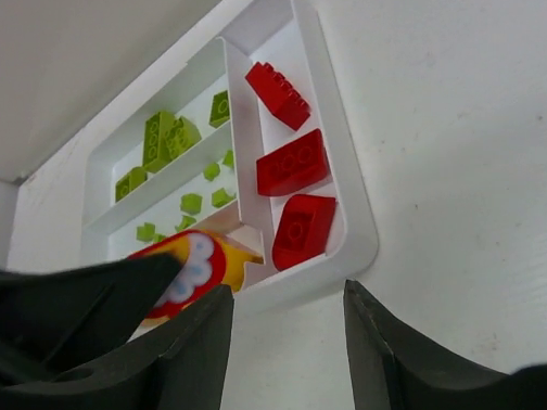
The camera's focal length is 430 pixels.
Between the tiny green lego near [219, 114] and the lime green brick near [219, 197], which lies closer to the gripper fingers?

The lime green brick.

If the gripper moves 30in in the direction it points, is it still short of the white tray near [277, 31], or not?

No.

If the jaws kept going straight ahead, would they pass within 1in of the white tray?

No.

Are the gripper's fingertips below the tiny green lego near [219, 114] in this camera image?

Yes.

